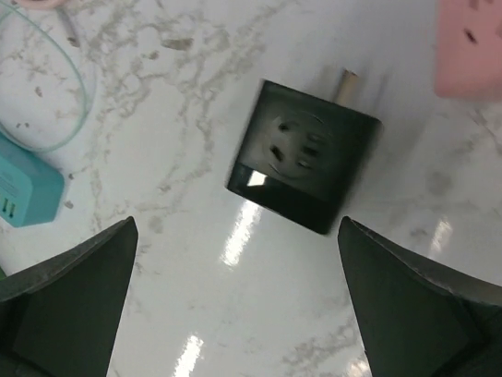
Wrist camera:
With respect to the fingertips, the pink plug block at [487, 25] shows up on the right side of the frame.
Looking at the black cube socket, you'd find the gripper off to the left in this shot.
Along the image's vertical axis, the pink plug block at [487, 25] is displaced from the black cube socket in this direction: up.
